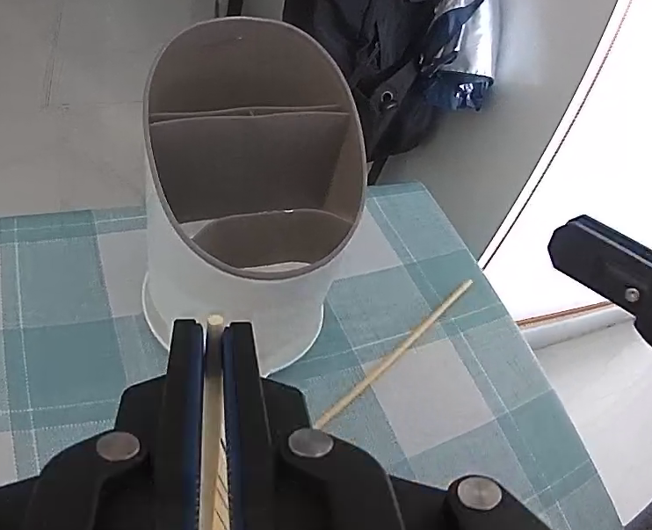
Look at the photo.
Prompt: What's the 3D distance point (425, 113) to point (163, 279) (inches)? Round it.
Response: Looks like 18 inches.

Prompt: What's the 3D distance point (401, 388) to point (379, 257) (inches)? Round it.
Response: Looks like 4 inches.

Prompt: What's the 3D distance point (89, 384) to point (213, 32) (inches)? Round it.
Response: Looks like 8 inches.

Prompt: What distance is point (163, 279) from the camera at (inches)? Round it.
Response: Roughly 11 inches from the viewpoint.

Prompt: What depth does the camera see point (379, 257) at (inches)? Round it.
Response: Its depth is about 17 inches.

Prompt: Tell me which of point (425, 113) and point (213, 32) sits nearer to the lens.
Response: The closer one is point (213, 32).

